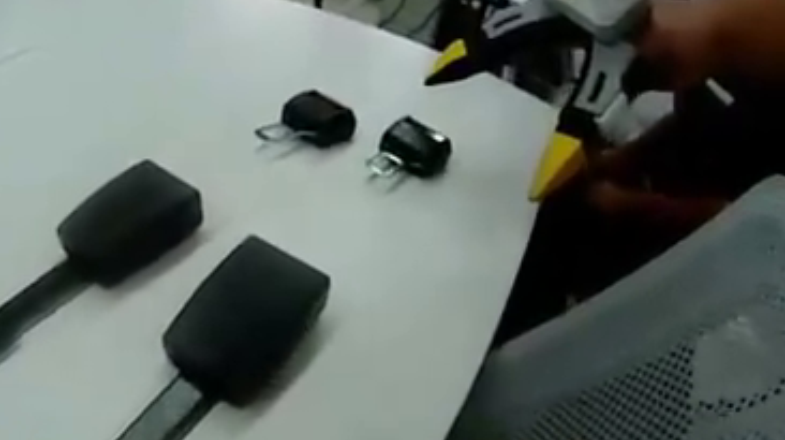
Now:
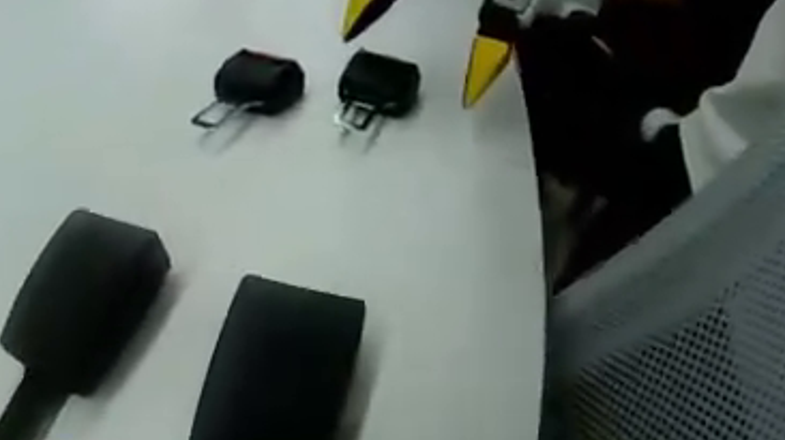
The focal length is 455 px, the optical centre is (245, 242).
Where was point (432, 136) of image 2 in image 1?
[446, 200]
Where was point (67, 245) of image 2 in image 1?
[130, 181]
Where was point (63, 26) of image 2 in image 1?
[176, 29]
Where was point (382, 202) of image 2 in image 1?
[380, 231]
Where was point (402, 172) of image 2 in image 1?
[405, 216]
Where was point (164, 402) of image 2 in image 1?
[161, 308]
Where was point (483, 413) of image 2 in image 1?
[403, 401]
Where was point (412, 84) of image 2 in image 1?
[443, 156]
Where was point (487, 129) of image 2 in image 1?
[494, 210]
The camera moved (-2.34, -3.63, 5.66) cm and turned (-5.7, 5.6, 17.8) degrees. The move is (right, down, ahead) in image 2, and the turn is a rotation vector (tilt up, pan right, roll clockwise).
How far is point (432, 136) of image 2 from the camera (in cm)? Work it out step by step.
Same point in image 1: (446, 200)
Lens distortion: too large to triangulate
Depth ≈ 27.1 cm
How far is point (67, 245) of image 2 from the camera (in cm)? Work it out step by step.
Same point in image 1: (130, 181)
Lens distortion: too large to triangulate
Depth ≈ 18.5 cm
